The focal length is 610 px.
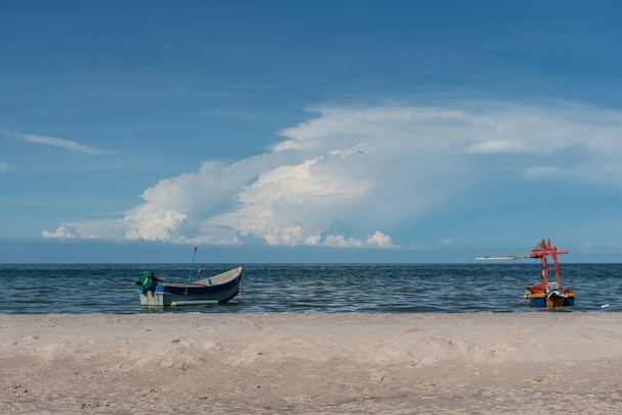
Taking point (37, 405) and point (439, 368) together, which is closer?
point (37, 405)

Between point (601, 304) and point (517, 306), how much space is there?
7139 millimetres

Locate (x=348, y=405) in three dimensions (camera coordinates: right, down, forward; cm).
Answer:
(70, 372, 1152)

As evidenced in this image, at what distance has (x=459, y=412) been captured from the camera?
1096 centimetres

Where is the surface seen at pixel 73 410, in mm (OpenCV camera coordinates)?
(-4331, 3709, 11195)

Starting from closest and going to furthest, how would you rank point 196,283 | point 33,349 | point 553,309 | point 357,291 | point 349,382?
1. point 349,382
2. point 33,349
3. point 553,309
4. point 196,283
5. point 357,291

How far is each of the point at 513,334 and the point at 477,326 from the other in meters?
1.98

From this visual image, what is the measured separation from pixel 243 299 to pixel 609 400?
1543 inches

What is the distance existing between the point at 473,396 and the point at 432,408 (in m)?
1.36

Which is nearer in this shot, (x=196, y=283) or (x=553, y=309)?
(x=553, y=309)

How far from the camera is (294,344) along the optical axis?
15.9 meters

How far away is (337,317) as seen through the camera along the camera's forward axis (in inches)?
924

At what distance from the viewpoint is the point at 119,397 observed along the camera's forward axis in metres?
12.2

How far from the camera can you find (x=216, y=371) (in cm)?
1409

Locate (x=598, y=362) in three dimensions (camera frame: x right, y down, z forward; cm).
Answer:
(679, 367, 1447)

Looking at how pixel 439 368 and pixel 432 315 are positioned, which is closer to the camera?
pixel 439 368

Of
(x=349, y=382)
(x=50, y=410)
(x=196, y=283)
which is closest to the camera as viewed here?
(x=50, y=410)

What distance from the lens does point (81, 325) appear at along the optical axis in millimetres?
20084

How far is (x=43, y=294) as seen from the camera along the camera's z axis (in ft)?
172

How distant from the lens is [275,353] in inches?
599

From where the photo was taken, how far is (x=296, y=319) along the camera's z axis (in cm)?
2240

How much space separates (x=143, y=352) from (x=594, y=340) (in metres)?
11.7

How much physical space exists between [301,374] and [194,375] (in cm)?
240
